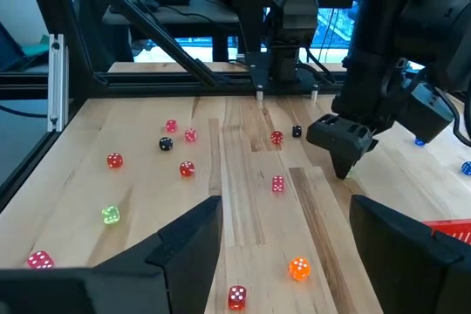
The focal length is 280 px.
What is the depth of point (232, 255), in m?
0.264
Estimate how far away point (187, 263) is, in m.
0.069
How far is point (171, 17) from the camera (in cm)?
74.9
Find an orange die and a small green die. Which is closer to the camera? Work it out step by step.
Orange die: pixel (299, 266), depth ≈ 24.6 cm
Small green die: pixel (112, 216), depth ≈ 28.4 cm
Depths: 24.6 < 28.4
Closer: orange die
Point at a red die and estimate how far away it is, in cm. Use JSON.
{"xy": [40, 261], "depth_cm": 23.6}
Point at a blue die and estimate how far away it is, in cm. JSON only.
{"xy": [470, 168], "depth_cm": 37.9}
